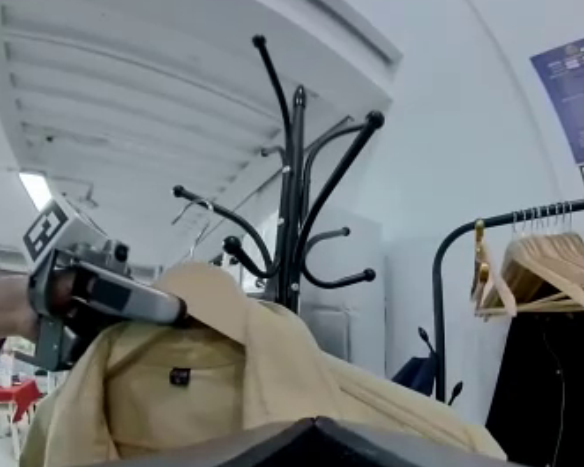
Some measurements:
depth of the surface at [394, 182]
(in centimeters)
108.9 centimeters
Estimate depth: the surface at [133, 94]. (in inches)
60.2 inches
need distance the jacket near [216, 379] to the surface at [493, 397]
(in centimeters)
75.2 centimeters
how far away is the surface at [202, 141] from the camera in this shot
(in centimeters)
201.2 centimeters
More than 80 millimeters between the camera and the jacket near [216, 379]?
Yes
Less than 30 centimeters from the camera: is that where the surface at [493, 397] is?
No
